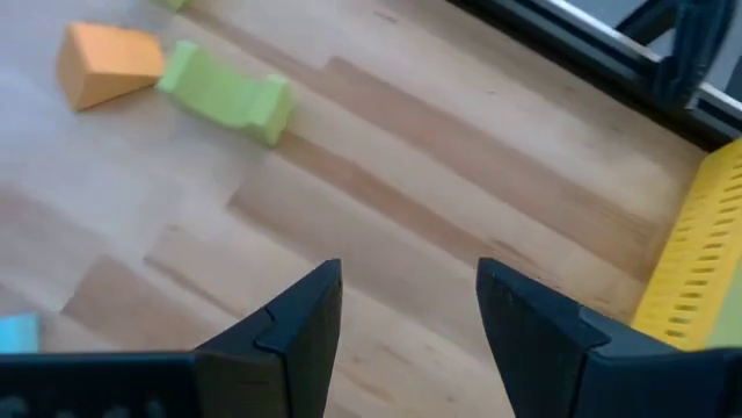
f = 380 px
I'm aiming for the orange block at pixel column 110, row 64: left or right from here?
Left
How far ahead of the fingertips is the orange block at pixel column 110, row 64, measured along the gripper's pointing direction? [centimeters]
11.5 centimeters
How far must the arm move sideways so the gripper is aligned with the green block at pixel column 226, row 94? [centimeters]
9.7 centimeters to the left
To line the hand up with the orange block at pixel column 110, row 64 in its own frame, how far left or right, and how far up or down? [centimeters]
15.3 centimeters to the left, 5.9 centimeters up
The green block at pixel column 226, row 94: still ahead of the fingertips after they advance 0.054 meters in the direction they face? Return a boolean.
True
